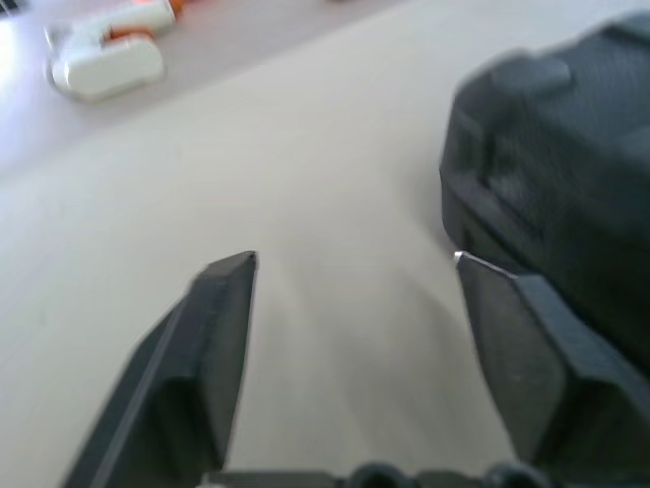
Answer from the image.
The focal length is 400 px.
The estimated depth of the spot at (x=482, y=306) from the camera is 8.7 cm.
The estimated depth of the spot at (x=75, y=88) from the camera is 24.3 cm.
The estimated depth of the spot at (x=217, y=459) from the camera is 7.2 cm.
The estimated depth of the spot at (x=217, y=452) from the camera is 7.1 cm.
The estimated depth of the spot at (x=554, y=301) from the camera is 7.1 cm.
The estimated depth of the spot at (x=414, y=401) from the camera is 9.5 cm.
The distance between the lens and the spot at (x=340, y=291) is 12.4 cm.
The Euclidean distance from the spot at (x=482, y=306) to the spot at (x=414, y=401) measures 2.8 cm.
